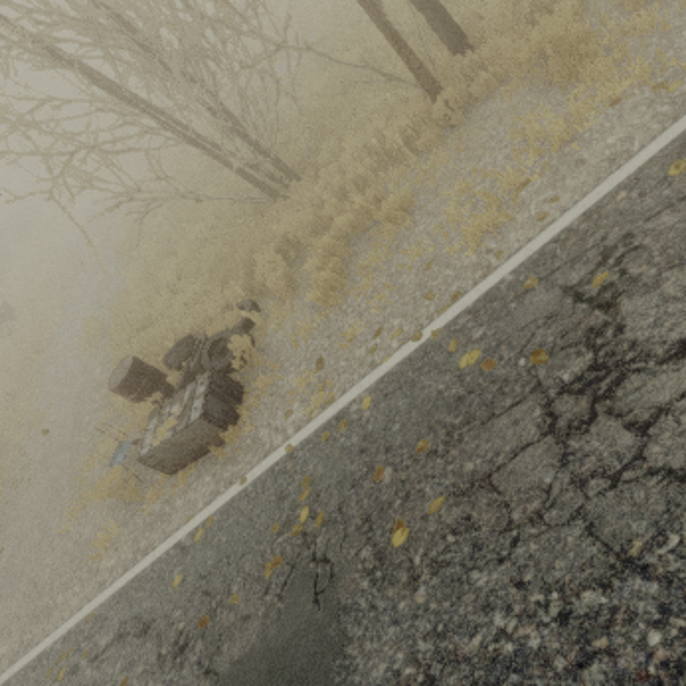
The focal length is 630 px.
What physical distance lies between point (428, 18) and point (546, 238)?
4.32 metres

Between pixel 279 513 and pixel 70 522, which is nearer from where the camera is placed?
pixel 279 513

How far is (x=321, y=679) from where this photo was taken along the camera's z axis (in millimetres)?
4365

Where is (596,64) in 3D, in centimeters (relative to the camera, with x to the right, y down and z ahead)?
(249, -273, 606)

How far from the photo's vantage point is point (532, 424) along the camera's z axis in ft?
13.9

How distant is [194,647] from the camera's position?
18.5 ft

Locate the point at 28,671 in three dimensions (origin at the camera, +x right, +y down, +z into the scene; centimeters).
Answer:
(-373, 393, 780)

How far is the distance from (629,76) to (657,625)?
198 inches

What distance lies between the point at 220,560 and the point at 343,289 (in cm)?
333

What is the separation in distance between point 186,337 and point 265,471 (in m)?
3.73

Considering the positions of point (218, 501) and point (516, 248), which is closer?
point (516, 248)

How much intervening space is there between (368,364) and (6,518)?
9729mm

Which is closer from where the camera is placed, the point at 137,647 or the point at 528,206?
the point at 528,206

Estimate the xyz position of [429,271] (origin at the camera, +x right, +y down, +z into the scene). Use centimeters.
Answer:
(93, -74, 655)

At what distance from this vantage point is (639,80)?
566cm

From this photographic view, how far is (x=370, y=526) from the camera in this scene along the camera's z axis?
4.85 meters

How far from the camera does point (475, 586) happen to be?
3.87 metres

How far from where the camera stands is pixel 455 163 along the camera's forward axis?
735 cm

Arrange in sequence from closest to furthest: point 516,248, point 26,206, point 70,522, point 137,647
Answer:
point 516,248, point 137,647, point 70,522, point 26,206

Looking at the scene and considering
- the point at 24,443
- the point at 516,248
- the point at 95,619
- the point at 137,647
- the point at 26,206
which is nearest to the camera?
the point at 516,248

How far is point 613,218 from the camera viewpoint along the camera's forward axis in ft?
15.7

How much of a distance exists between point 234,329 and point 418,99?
409 centimetres

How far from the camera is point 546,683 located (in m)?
3.24
